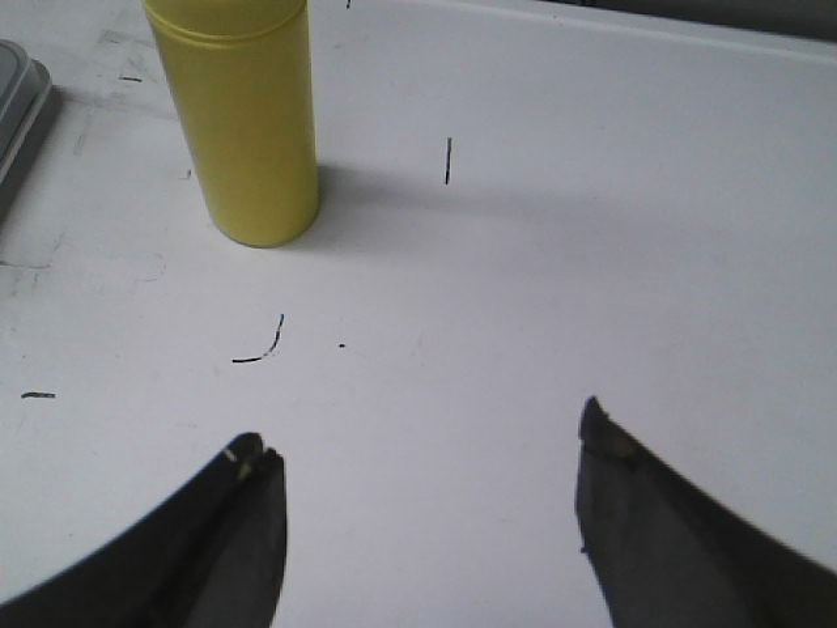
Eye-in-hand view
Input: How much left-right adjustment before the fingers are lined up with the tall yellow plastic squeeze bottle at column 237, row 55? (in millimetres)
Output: I'd say 73mm to the left.
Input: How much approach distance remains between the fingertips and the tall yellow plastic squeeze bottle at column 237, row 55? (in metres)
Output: Estimated 0.168m.
